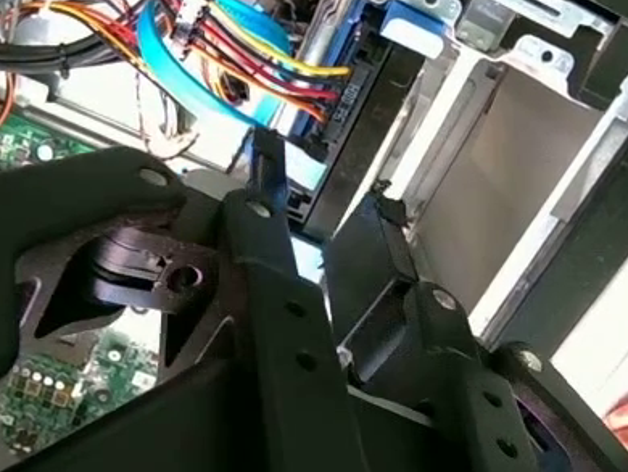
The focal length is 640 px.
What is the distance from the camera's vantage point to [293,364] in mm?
80

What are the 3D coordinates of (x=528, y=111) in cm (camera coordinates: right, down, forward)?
(9.1, -5.2, 27.4)

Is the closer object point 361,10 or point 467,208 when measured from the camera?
point 361,10

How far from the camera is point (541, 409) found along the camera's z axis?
0.113 metres

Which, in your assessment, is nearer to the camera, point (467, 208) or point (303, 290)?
point (303, 290)

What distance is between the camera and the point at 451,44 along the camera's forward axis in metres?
0.186

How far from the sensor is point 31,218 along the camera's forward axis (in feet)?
0.277

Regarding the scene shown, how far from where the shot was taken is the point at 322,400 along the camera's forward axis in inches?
3.04

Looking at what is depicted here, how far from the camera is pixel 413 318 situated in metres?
0.120

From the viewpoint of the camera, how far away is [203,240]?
4.32 inches

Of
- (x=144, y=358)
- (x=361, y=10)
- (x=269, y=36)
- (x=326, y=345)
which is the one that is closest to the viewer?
(x=326, y=345)

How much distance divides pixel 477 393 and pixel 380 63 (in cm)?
11.8

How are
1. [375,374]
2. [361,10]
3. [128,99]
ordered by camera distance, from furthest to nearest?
[128,99], [361,10], [375,374]

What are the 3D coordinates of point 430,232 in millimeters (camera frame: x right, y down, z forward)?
(63, -2, 349)

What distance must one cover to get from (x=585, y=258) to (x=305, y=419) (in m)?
0.144

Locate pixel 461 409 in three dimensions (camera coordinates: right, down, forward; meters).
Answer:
(0.021, 0.025, 0.092)

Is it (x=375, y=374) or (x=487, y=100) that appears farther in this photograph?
(x=487, y=100)

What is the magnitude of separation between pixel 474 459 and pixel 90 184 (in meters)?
0.068

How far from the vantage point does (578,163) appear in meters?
0.186

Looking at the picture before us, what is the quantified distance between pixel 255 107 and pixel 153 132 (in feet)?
0.295

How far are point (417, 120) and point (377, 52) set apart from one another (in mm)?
25

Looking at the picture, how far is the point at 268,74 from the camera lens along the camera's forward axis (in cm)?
18.0
